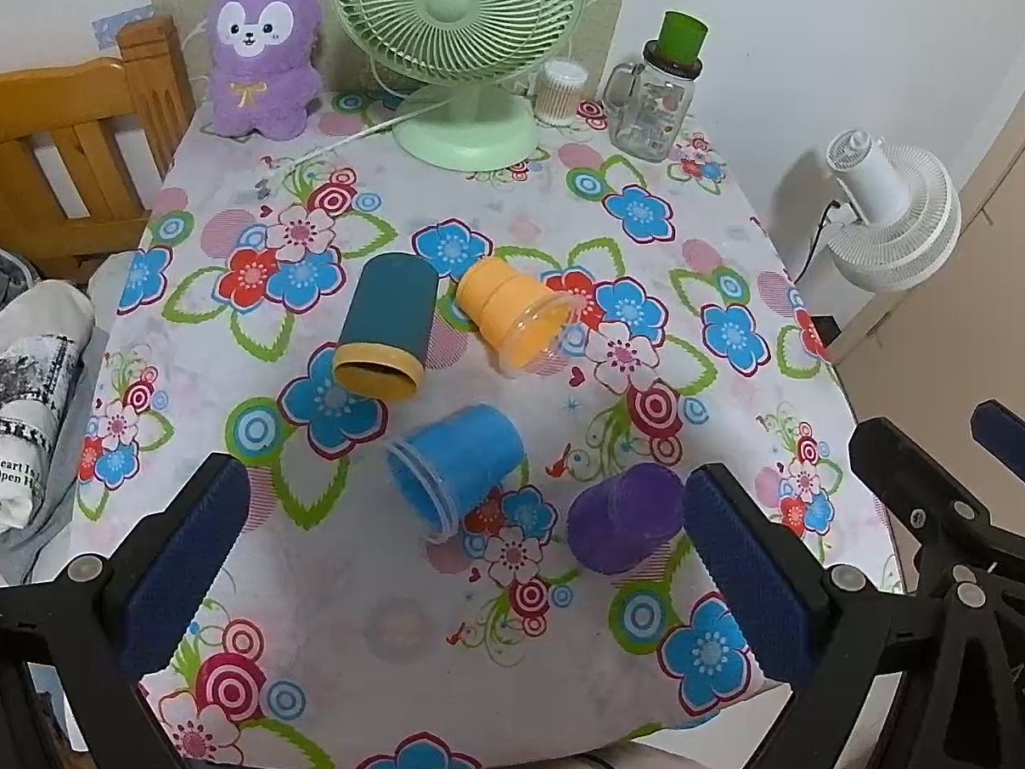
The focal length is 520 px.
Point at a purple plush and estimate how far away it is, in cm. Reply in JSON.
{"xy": [262, 42], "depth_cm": 48.6}
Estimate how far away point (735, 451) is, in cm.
39.3
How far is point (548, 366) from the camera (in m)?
0.428
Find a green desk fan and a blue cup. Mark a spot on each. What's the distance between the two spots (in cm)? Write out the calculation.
Green desk fan: pixel (458, 14), depth ≈ 37.3 cm
Blue cup: pixel (458, 465), depth ≈ 30.7 cm
Difference in the image plane ≈ 33.1 cm
Depth difference = 37.3 - 30.7 = 6.6 cm
Distance = √(difference in the image plane² + depth difference²) = √(33.1² + 6.6²) = 33.8 cm
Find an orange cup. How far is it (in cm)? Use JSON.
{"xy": [515, 312], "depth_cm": 37.8}
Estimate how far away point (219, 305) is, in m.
0.432
